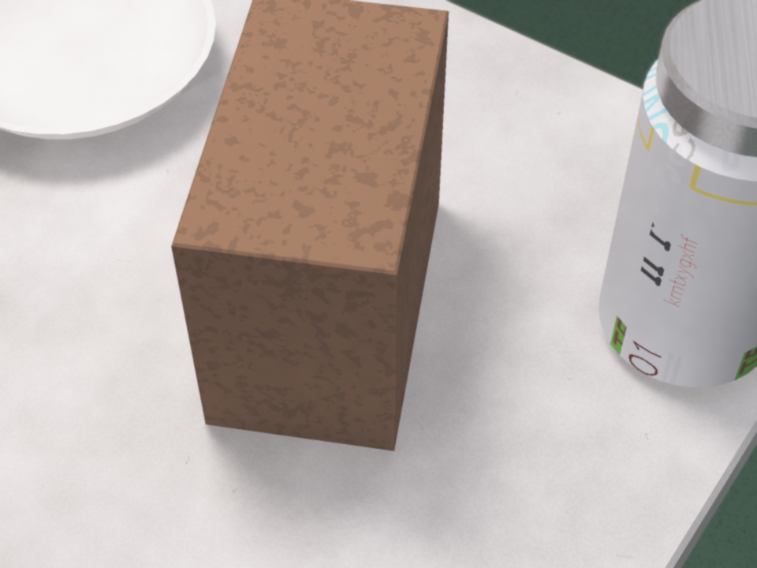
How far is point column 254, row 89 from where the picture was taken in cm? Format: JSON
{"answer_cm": 42.2}
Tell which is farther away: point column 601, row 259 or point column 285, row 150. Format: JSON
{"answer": "point column 601, row 259"}
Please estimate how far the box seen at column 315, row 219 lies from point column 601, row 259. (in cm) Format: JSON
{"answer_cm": 15.3}
